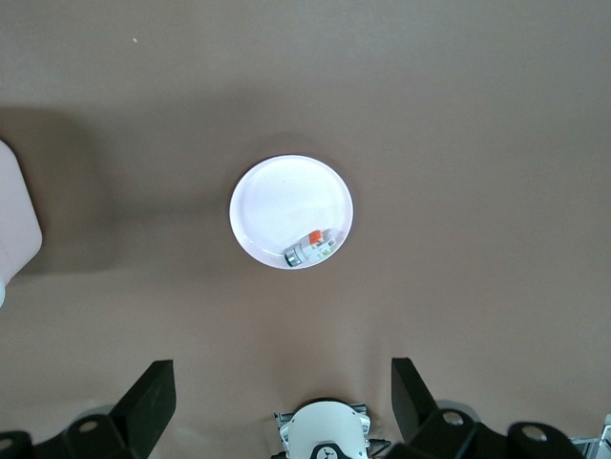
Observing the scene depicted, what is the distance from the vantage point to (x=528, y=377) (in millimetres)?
753

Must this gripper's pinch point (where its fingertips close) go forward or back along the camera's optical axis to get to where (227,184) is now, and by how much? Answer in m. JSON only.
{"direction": "forward", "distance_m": 0.386}

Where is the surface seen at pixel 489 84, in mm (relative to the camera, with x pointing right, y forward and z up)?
(252, 507, 203)

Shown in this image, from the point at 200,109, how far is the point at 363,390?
60.2 centimetres

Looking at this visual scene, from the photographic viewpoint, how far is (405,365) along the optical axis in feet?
0.452

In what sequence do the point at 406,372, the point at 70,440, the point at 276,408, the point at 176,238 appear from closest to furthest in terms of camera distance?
the point at 70,440 < the point at 406,372 < the point at 176,238 < the point at 276,408

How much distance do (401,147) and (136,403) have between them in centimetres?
49.7

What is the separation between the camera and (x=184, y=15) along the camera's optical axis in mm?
456

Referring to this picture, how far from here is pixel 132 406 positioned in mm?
114

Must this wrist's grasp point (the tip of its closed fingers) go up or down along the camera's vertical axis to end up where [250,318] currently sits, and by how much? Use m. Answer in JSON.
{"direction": "down", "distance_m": 0.096}

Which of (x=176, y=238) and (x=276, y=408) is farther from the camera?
(x=276, y=408)

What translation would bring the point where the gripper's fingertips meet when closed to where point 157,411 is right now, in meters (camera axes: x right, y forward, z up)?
(-0.044, -0.032, -0.005)

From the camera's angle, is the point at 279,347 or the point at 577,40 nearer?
the point at 577,40

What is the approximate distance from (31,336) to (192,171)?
433 millimetres

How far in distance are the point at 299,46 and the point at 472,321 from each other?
1.825ft

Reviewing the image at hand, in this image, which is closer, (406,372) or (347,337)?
(406,372)

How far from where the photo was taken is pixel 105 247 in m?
0.582

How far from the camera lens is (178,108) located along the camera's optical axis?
0.502 m

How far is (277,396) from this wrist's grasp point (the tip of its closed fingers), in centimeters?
63.7

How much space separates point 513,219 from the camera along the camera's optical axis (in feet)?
1.961

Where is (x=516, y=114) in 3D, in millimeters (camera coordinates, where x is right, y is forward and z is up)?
(301, 526, 168)

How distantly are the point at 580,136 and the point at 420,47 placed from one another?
0.284m

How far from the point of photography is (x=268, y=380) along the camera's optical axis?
718mm

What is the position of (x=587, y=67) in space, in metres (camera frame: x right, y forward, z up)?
(0.386, 0.504, 0.225)

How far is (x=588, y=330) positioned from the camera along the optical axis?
70.7cm

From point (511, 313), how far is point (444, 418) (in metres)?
0.675

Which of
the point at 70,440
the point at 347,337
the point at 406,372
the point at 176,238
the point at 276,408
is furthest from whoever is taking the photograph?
the point at 276,408
